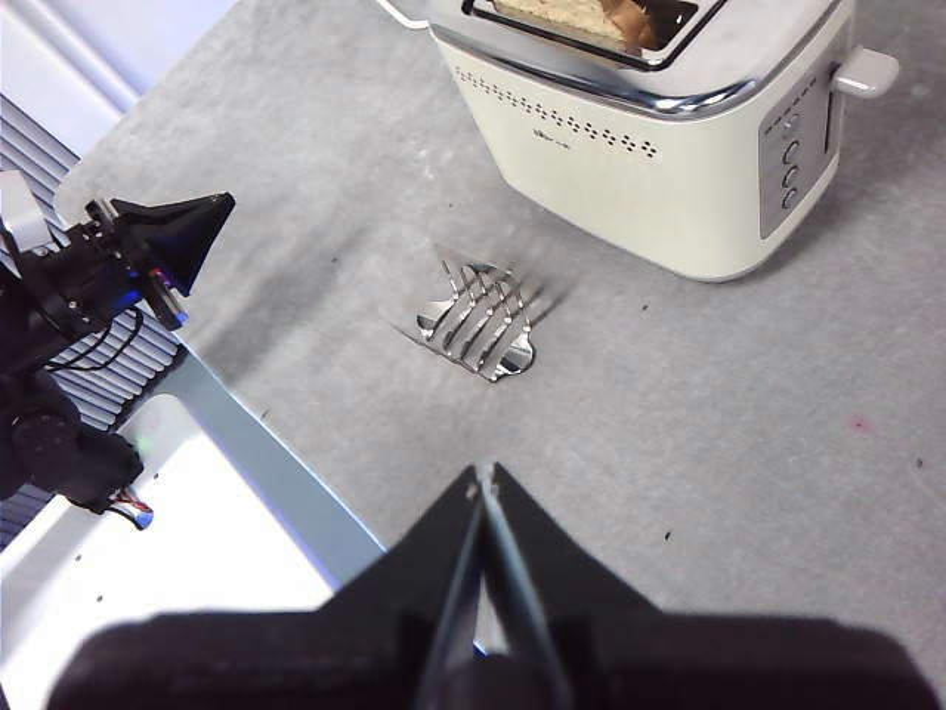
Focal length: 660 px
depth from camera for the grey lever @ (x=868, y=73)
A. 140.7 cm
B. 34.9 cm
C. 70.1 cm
B
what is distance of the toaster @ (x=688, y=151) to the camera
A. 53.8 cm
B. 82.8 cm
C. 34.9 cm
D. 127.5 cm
C
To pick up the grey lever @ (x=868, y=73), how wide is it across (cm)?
2.7 cm
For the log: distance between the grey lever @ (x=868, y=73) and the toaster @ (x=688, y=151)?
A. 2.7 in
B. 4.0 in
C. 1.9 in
B
